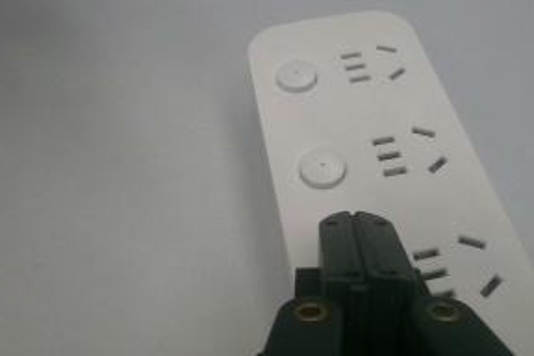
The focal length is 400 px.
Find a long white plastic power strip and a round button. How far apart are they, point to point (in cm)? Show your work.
Long white plastic power strip: at (371, 152), depth ≈ 13.3 cm
Round button: at (297, 75), depth ≈ 14.9 cm
Difference in the image plane ≈ 4.0 cm
Depth difference = 14.9 − 13.3 = 1.6 cm
Total distance = √(difference in the image plane² + depth difference²) = √(4.0² + 1.6²) = 4.3 cm
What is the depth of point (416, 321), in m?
0.067
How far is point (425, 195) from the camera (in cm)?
12.5
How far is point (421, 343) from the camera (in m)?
0.064
